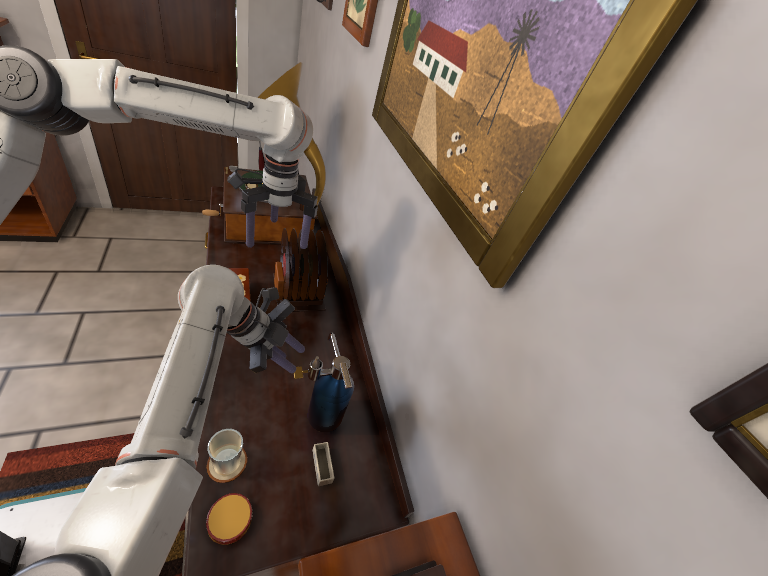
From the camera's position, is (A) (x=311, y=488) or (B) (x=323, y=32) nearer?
(A) (x=311, y=488)

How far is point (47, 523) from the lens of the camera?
3.659ft

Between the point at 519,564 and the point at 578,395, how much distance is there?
30.3cm

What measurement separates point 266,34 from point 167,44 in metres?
0.57

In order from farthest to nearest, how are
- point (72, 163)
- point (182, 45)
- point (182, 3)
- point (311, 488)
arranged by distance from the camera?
1. point (72, 163)
2. point (182, 45)
3. point (182, 3)
4. point (311, 488)

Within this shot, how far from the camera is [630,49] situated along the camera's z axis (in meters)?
0.34

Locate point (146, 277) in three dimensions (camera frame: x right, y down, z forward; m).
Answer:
(-1.521, -0.067, 2.236)

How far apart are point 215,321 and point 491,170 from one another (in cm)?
46.5

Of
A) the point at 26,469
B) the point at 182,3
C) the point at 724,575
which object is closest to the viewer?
the point at 724,575

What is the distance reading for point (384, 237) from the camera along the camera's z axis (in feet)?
3.25

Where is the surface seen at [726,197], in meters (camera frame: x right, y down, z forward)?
(0.293, -0.077, 0.298)

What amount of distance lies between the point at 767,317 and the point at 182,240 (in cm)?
292.0

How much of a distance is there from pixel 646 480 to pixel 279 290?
1.08 meters

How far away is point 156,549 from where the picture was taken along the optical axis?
1.074 ft

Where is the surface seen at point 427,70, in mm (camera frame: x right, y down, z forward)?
(88, -441, 708)

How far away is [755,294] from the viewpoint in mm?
283

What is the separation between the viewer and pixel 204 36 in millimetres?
2077

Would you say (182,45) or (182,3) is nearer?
(182,3)

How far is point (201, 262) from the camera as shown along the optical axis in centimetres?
245.4

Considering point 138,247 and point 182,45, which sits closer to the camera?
point 182,45

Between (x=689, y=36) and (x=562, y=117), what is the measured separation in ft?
0.39

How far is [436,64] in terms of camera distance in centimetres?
67.6

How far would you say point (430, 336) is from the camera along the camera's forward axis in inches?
30.01
